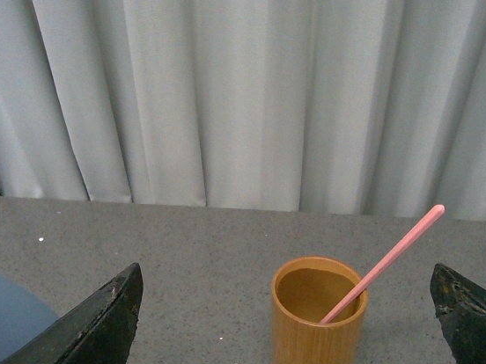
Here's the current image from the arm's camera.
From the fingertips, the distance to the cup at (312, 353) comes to 226mm.
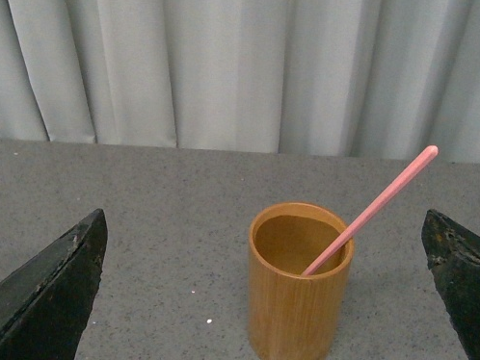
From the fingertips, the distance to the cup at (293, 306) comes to 226mm.
